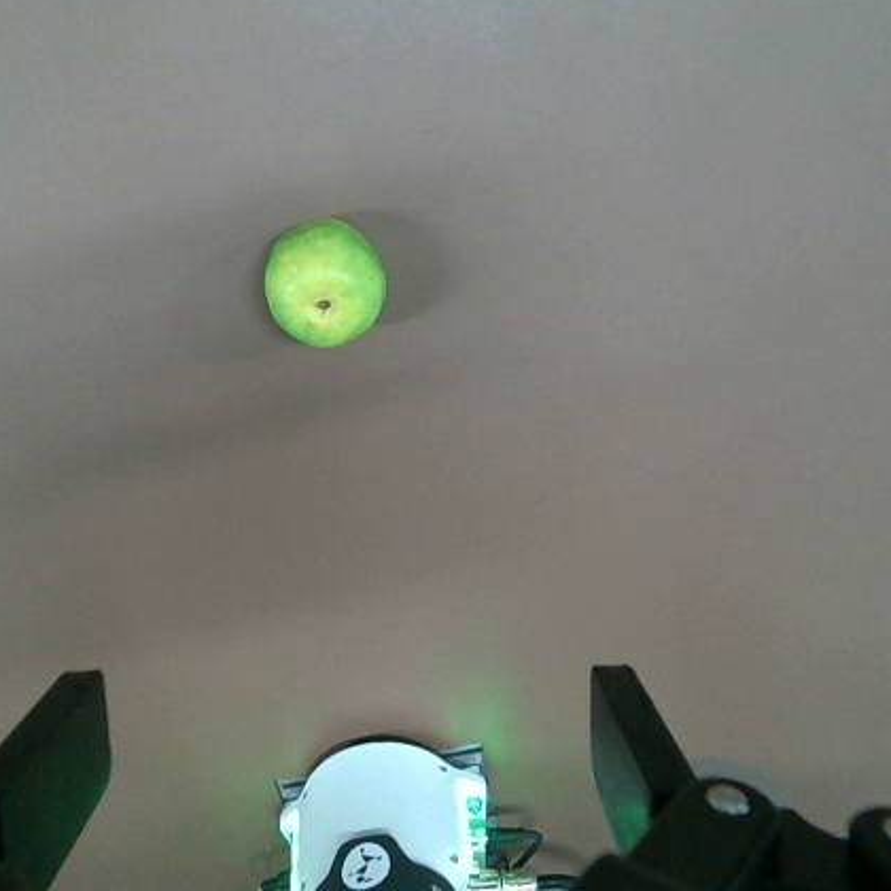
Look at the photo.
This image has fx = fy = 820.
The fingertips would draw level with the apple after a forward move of 345 mm.
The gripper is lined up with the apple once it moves 33 mm to the left and 87 mm up.
